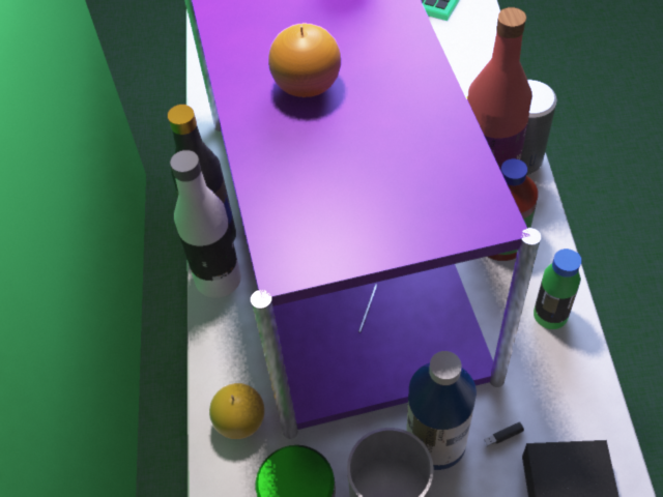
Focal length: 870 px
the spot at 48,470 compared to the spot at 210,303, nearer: the spot at 210,303
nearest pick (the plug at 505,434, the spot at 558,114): the plug at 505,434
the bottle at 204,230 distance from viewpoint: 99.0 cm
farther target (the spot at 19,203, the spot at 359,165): the spot at 19,203
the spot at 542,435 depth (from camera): 97.7 cm
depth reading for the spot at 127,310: 194.9 cm
